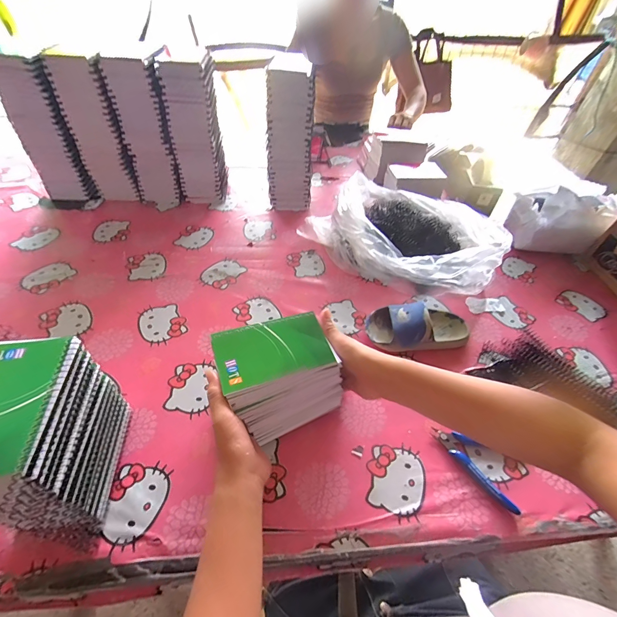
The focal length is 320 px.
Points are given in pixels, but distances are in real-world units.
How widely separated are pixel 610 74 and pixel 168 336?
282.8 cm

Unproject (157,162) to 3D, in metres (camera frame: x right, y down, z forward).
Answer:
(-0.348, -0.335, 0.736)

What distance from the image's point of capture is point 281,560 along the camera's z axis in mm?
348

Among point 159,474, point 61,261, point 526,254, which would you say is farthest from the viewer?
point 526,254

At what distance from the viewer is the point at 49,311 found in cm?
55.1

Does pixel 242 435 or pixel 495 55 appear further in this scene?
pixel 495 55

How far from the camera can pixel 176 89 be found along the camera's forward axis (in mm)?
636

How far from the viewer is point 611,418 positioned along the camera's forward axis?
45.6cm

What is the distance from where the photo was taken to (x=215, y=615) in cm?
25.8

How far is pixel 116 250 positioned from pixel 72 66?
0.339 metres

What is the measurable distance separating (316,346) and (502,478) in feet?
0.983

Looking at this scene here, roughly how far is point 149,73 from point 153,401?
2.026 feet

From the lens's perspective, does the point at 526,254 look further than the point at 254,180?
No

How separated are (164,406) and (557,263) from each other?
0.846 meters

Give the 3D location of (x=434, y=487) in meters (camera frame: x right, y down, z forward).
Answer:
(0.160, 0.227, 0.406)

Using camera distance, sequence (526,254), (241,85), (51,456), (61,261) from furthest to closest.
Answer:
1. (241,85)
2. (526,254)
3. (61,261)
4. (51,456)

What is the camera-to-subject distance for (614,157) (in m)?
1.986

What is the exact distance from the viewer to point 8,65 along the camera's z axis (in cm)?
57.5

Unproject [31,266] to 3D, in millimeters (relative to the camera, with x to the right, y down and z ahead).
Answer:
(-538, -81, 622)

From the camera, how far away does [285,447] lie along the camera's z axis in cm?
42.8

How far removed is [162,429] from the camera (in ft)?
1.421

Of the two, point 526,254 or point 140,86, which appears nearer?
point 140,86

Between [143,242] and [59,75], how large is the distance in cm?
32.9
